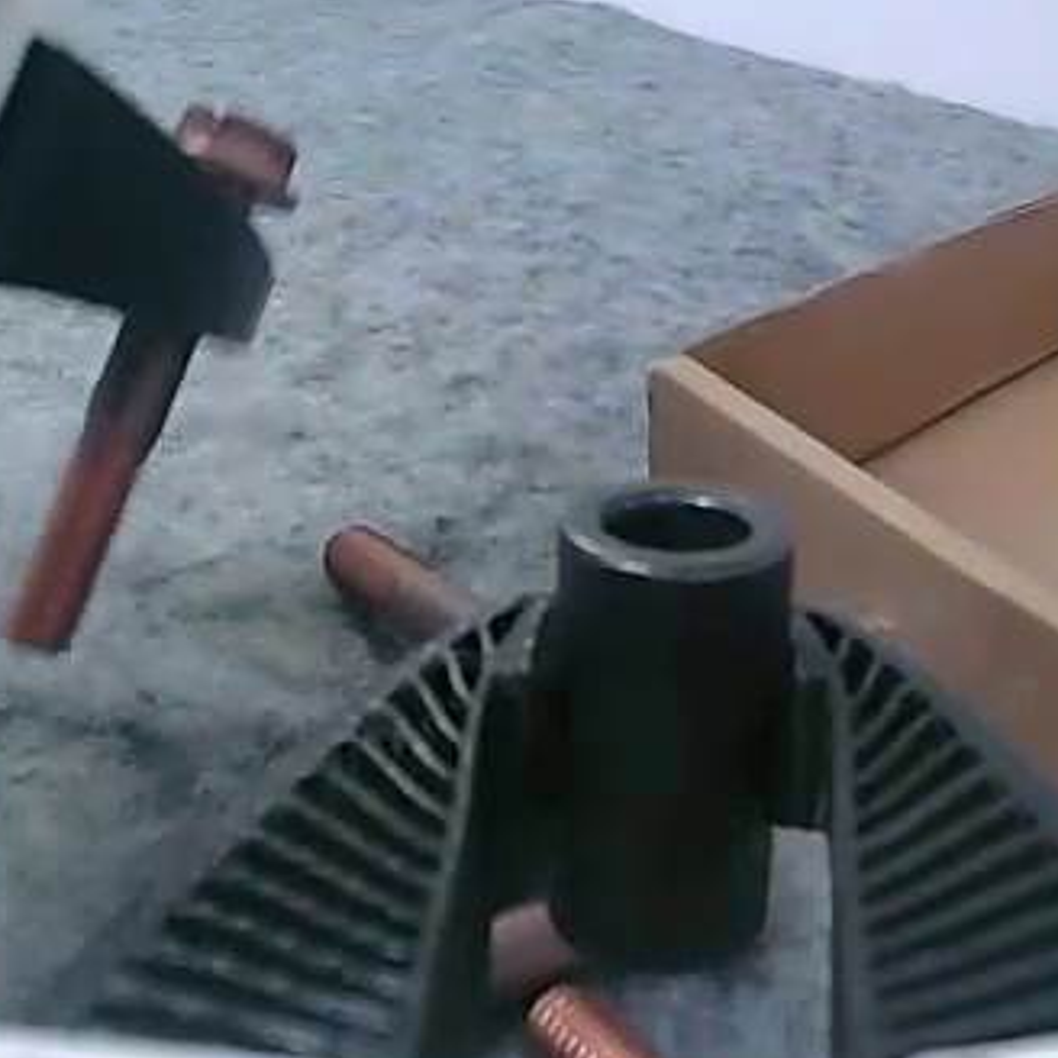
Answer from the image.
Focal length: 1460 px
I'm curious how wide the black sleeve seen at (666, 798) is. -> 21 millimetres
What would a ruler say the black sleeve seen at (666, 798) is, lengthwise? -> 39 millimetres
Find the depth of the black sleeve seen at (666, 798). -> 115 millimetres
